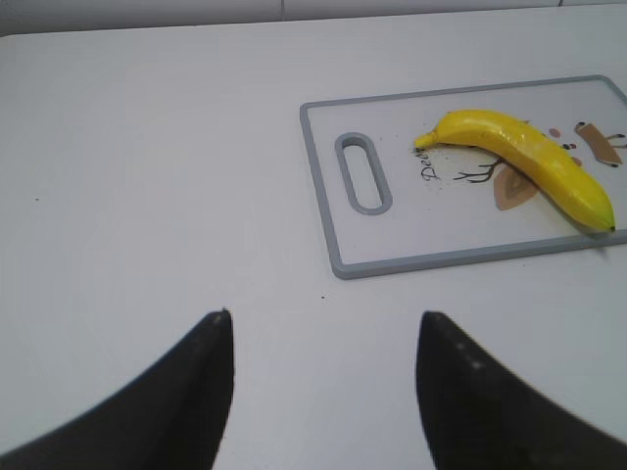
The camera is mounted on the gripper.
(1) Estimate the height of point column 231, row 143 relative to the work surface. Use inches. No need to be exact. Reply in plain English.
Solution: Its height is 0 in.
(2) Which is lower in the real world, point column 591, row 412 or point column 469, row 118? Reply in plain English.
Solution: Point column 591, row 412 is lower.
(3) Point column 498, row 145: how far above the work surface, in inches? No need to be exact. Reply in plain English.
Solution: It's 1 in up.
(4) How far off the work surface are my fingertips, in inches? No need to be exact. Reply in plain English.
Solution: The drop is 9 in.
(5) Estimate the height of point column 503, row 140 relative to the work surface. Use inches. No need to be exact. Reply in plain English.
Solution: Its height is 1 in.
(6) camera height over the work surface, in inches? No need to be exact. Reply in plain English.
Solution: The camera is at 13 in.
